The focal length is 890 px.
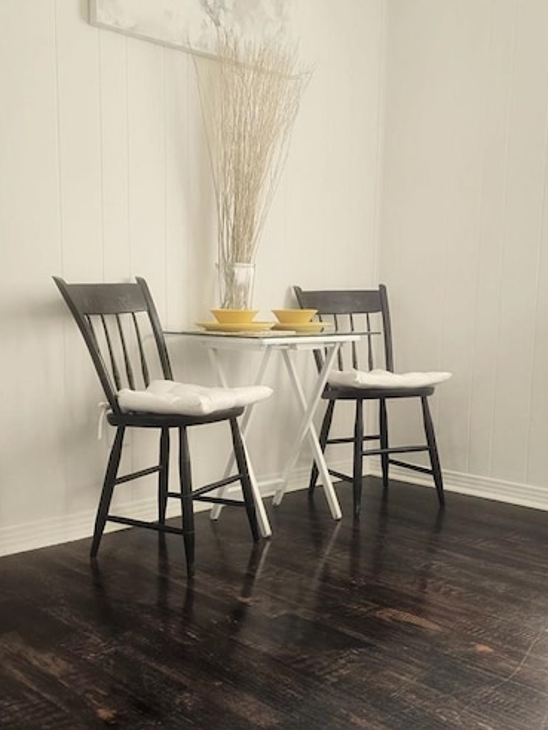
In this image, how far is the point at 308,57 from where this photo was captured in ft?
12.3

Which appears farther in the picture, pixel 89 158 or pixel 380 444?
pixel 380 444

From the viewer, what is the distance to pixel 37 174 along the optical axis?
289 centimetres

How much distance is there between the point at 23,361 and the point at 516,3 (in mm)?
2394

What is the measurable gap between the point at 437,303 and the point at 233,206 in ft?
3.61

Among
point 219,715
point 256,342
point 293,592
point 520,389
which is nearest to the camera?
point 219,715

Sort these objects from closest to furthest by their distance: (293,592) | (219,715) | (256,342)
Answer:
(219,715)
(293,592)
(256,342)

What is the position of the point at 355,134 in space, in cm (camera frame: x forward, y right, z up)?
(400, 36, 102)

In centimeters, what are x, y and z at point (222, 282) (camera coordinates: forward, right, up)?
(344, -20, 31)

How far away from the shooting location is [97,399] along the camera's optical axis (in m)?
3.12

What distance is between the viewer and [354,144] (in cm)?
399

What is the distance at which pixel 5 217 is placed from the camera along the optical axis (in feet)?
9.23

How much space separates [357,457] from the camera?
3.44 m

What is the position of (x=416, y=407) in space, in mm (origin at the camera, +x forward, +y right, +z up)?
(4059, 649, -195)

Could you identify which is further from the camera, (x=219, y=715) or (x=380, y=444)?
(x=380, y=444)

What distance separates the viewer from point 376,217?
4147 mm

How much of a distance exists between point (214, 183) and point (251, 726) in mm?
2196

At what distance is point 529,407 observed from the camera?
3631 millimetres

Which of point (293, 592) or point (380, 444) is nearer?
point (293, 592)

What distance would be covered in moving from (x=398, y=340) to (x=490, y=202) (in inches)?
29.4

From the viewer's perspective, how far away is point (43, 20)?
9.46 feet

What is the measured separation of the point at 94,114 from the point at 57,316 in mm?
692

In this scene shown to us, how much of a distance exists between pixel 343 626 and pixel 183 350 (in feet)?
4.62
